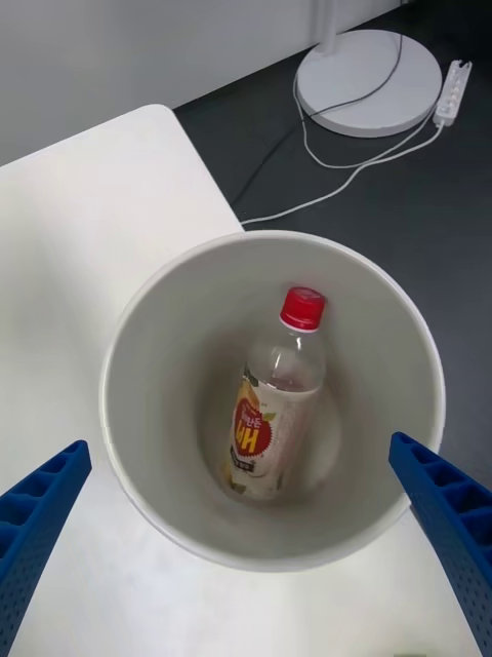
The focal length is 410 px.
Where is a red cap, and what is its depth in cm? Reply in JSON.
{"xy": [301, 309], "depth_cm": 30.8}
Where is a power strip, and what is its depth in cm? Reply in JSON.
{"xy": [448, 106], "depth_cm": 154.4}
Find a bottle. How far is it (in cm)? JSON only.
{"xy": [279, 388], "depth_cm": 32.0}
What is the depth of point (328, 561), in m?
0.205
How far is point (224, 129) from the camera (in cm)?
168.3
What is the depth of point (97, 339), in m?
0.519
